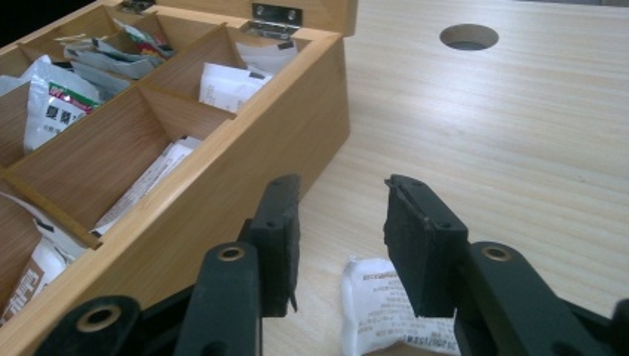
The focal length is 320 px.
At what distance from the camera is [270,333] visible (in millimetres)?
152

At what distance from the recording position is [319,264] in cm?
17.0

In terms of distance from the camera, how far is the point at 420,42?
297 mm

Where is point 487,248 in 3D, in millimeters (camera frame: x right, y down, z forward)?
(37, 15, 68)

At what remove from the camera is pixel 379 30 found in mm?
322

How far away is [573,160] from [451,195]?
78 millimetres

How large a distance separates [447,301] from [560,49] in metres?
0.290

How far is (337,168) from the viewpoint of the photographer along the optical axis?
0.211 metres

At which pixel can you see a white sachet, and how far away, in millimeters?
(381, 307), 139 millimeters

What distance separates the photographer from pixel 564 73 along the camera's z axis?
9.60 inches

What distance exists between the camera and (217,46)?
20.1 cm

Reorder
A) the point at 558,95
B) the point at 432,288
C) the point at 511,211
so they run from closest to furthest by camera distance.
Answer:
the point at 432,288, the point at 511,211, the point at 558,95

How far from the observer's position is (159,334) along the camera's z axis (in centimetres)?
6.3

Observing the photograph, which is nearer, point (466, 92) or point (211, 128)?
point (211, 128)

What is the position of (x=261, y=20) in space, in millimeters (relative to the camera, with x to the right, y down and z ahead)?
(-32, -98, 198)

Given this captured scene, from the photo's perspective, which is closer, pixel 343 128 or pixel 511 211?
pixel 511 211

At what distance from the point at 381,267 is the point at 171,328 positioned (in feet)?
0.361
